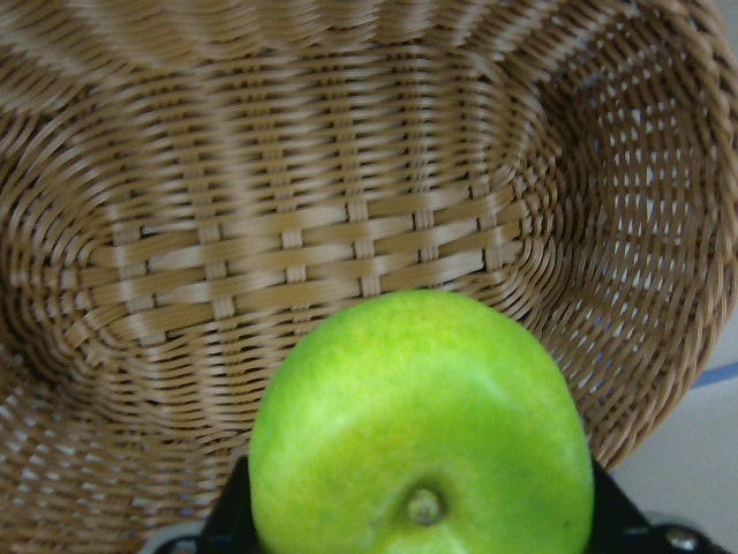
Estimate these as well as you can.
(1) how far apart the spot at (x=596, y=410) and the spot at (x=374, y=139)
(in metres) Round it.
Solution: 0.16 metres
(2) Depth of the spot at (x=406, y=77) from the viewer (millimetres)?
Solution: 233 millimetres
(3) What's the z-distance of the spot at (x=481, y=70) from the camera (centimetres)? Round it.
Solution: 24 centimetres
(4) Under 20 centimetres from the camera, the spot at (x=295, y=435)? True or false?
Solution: True
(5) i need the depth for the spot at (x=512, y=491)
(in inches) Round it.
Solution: 4 inches
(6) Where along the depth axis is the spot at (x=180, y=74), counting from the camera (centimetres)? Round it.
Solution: 21 centimetres
